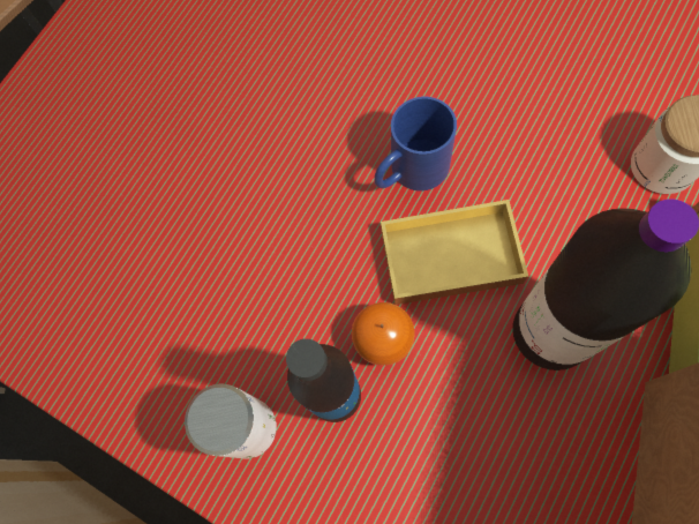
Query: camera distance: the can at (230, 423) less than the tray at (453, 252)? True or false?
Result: true
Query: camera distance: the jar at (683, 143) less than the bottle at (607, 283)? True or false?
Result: false
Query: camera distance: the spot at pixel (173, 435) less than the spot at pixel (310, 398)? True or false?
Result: false
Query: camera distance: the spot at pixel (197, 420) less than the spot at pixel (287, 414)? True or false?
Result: true
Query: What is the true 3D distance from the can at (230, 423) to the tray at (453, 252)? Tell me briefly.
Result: Around 32.7 cm, point to point.
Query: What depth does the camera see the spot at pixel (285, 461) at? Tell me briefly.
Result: Approximately 66.0 cm.
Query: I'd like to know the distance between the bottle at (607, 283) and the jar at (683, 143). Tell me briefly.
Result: I get 28.7 cm.
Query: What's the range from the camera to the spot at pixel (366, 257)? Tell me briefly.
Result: The spot at pixel (366, 257) sits about 73.1 cm away.
